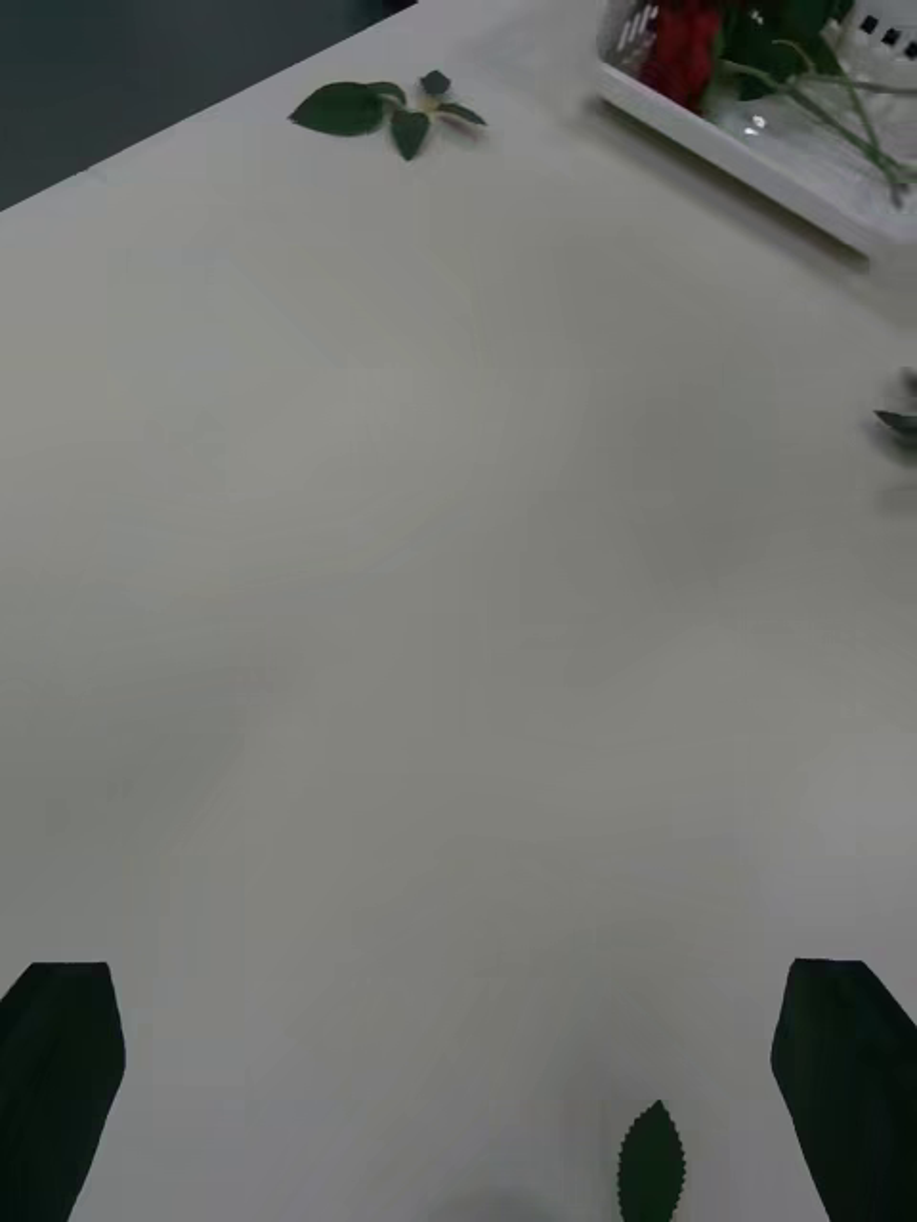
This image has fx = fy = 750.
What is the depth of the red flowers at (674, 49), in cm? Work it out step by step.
Real size ≈ 5.8 cm
Opposite edges: (652, 44), (713, 58)
Size in the image = √((713 − 652)² + (58 − 44)²) = 63 px
Distance from the camera = focal length × real size / size in the image = 750 × 5.8 / 63 = 69.0 cm
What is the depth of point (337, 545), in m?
0.423
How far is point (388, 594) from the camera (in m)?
0.417
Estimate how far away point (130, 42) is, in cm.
179.4
